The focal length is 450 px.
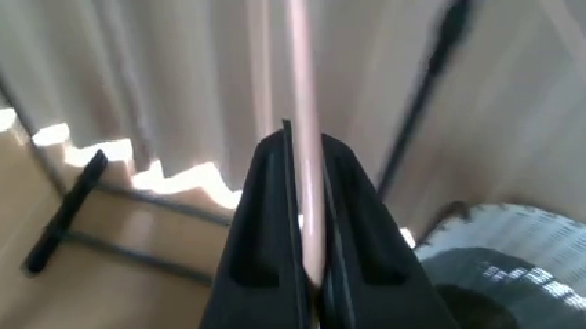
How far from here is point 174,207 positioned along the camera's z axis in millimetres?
1145

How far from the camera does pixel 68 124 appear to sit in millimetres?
1147

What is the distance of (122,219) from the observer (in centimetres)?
112.0

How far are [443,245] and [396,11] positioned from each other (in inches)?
15.74

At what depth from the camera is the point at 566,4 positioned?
63.1 centimetres

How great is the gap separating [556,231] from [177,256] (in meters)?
0.788

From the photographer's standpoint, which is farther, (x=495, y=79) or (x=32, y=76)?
(x=32, y=76)

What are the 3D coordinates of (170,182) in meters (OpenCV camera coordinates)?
(-0.326, 0.049, 1.188)

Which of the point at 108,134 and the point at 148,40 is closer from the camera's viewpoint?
the point at 148,40

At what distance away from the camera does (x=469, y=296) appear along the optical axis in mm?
939

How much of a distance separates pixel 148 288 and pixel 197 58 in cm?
54.6

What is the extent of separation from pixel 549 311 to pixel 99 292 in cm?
93.1

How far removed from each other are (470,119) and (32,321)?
1.020 meters

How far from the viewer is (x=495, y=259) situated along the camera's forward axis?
853 millimetres

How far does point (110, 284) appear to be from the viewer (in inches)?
40.74

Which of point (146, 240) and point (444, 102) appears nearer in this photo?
point (444, 102)

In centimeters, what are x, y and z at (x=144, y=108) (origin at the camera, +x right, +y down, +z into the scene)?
(-34.6, -13.1, 103.5)

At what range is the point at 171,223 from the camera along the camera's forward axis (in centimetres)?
112.1

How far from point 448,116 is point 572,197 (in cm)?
29.6

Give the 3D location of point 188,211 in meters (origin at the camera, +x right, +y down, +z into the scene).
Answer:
(-0.267, 0.121, 1.143)

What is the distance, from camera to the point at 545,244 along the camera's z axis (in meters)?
0.779
